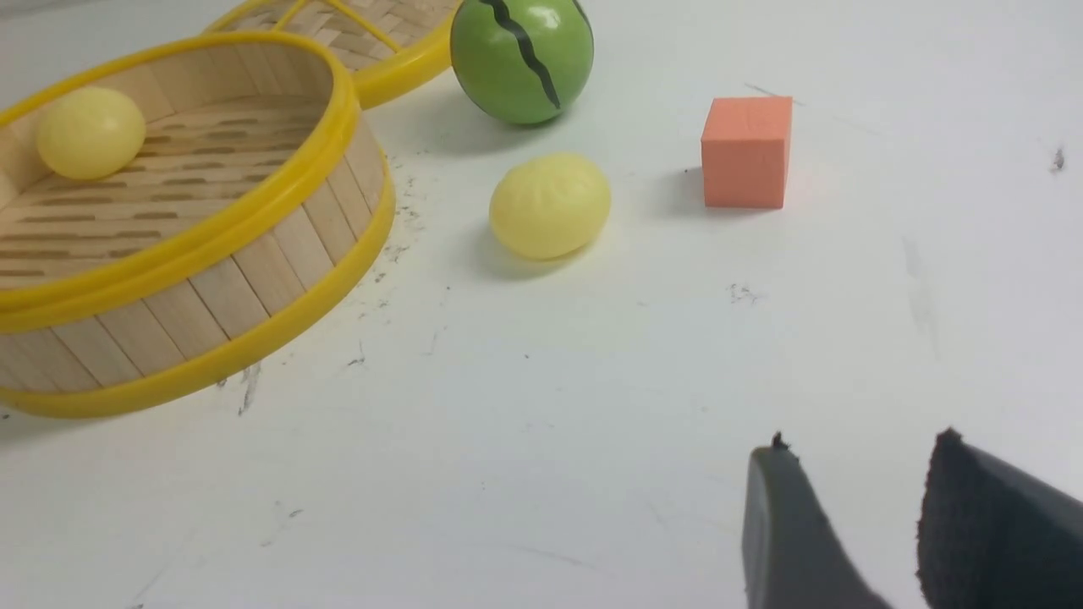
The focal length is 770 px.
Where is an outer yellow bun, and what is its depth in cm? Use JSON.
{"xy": [551, 197], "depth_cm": 31.0}
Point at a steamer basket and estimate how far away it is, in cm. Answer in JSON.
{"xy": [178, 260], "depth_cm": 29.0}
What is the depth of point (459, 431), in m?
0.277
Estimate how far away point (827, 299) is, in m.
0.281
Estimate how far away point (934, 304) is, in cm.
26.8
